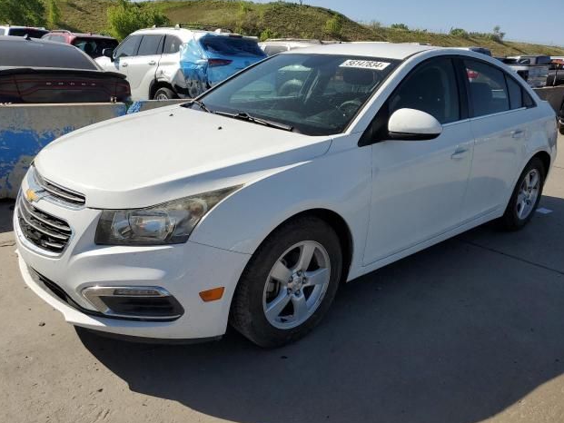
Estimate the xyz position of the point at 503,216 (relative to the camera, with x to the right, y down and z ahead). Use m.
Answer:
(2.12, 0.05, 4.78)

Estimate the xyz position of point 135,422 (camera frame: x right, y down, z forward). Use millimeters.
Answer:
(-683, 986, 2354)

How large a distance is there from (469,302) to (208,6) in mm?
57506

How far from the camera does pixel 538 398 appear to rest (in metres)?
2.67

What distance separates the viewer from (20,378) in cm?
260

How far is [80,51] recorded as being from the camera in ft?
23.4

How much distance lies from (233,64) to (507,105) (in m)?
5.58

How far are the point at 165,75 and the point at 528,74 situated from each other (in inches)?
581

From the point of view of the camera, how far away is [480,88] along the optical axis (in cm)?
409

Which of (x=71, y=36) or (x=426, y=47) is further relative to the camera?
(x=71, y=36)

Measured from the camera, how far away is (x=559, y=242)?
4800 millimetres

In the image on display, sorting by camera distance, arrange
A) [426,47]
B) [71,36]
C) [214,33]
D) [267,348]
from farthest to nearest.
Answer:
1. [71,36]
2. [214,33]
3. [426,47]
4. [267,348]

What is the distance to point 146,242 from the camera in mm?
2330

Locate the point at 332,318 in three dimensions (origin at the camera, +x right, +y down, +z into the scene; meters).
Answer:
(0.33, 0.70, 3.30)

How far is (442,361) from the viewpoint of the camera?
291cm

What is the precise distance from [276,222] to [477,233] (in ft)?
10.1

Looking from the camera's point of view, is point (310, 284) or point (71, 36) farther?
point (71, 36)

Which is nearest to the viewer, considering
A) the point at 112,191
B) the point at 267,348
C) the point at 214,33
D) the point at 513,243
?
the point at 112,191

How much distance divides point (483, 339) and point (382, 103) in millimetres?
1614

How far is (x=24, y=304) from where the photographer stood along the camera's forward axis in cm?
326

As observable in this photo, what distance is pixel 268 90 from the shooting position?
377cm

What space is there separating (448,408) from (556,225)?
3504 mm

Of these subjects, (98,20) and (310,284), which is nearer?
(310,284)
